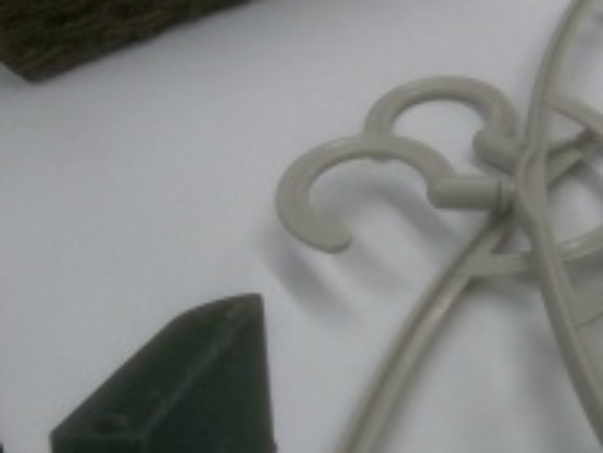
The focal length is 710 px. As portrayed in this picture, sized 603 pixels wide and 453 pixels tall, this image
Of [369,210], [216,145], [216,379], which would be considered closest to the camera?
[216,379]

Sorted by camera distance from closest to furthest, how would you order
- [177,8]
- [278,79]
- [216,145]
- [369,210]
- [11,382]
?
1. [11,382]
2. [369,210]
3. [216,145]
4. [278,79]
5. [177,8]

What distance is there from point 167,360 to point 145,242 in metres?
0.215

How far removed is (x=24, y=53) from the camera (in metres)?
0.372

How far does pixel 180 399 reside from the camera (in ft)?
0.249

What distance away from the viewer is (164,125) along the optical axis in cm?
34.3

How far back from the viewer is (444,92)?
32.2cm

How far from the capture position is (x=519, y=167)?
0.836 feet

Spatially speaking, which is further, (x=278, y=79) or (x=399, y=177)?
(x=278, y=79)

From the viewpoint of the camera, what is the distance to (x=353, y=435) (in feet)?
0.673

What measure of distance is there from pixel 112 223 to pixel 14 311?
4.9cm

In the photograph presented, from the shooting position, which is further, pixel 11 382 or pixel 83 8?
pixel 83 8

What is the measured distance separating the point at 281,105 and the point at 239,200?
2.44 inches

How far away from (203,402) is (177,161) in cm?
25.1

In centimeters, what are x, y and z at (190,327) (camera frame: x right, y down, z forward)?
(-1.3, 1.2, 9.0)

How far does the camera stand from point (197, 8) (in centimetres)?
39.4

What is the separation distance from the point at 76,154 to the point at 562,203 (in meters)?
0.210

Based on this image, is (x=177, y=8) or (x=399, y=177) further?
(x=177, y=8)

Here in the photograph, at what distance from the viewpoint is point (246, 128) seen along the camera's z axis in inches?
13.05

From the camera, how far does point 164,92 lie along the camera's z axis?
0.361m

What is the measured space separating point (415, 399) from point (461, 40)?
0.203m

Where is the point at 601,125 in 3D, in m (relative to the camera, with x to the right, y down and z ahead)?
(0.117, -0.041, 0.265)

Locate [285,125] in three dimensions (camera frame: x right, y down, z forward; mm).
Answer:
(-5, -44, 329)
